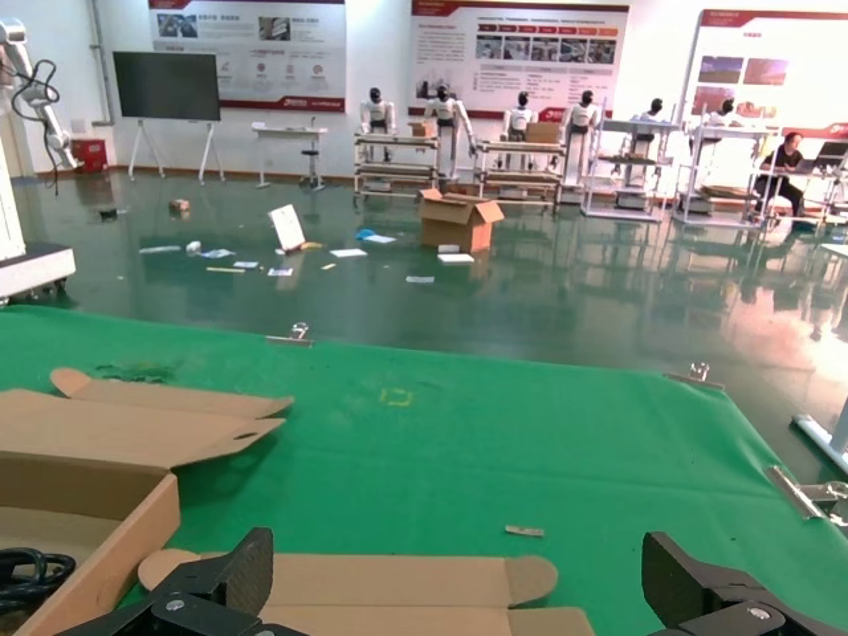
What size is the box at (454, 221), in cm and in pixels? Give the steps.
Physical size: about 60.6 cm
Opposite edges: (420, 215), (490, 228)
Size in pixels = sqrt((490 - 420)^2 + (228 - 215)^2) = 71 px
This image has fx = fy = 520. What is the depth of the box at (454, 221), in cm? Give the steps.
Depth = focal length * physical size / size in pixels = 520 * 60.6 / 71 = 443.8 cm
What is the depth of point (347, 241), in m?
4.380
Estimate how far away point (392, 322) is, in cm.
302.5
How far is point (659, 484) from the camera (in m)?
0.517
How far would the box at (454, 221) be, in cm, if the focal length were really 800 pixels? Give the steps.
Depth = focal length * physical size / size in pixels = 800 * 60.6 / 71 = 682.8 cm
